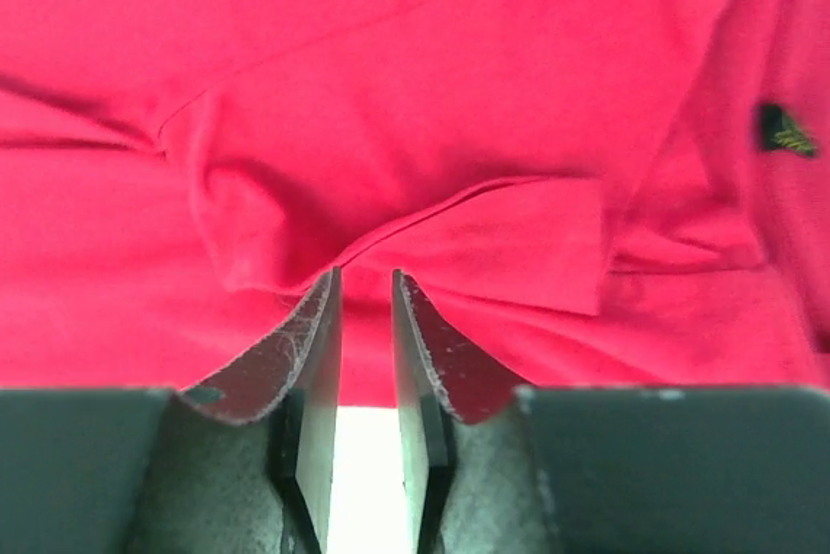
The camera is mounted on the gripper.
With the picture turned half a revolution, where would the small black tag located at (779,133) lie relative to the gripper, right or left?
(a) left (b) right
a
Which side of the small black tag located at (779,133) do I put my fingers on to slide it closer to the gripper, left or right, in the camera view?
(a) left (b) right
b
